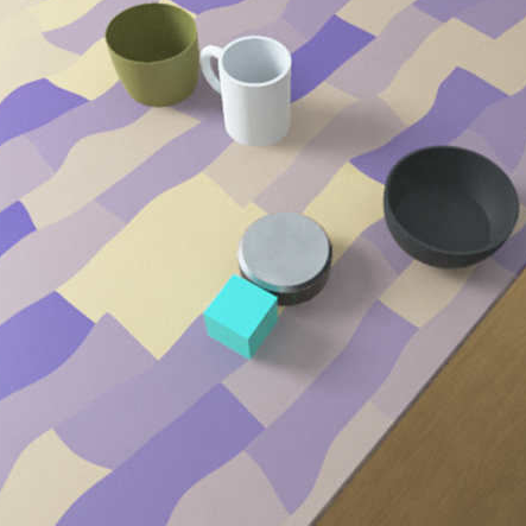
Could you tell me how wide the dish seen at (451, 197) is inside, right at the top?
12 cm
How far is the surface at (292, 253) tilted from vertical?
90°
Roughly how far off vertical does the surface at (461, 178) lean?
24°
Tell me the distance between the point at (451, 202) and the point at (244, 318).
25 cm
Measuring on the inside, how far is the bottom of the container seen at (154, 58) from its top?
7 cm
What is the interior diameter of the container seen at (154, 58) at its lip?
9 cm
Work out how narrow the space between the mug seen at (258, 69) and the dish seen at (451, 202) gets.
13 cm
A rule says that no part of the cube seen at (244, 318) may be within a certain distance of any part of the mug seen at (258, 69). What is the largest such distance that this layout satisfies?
18 cm
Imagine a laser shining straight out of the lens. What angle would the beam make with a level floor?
59°
